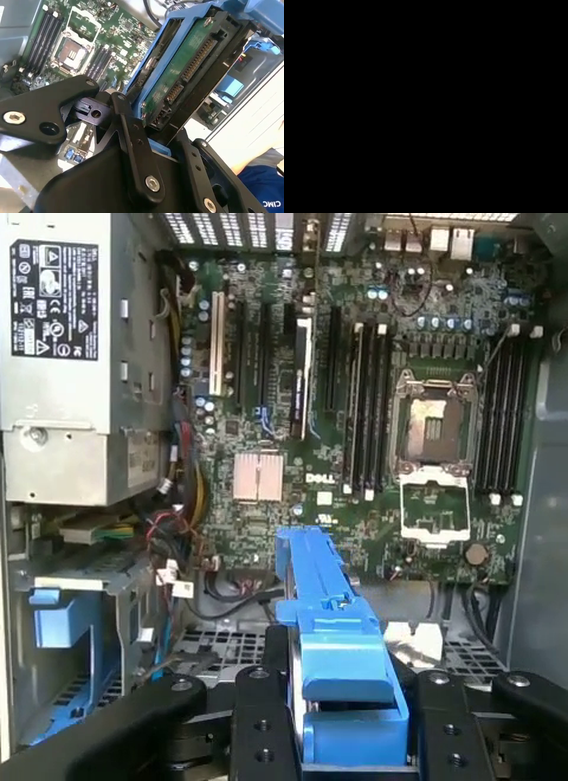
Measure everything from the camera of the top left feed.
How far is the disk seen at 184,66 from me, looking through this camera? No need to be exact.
4 inches.
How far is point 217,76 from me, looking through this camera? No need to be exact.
4 inches.
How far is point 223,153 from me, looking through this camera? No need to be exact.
24 inches.
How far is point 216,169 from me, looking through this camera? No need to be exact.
4 inches.
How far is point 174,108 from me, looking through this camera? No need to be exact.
4 inches.
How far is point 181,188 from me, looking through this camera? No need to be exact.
3 inches.
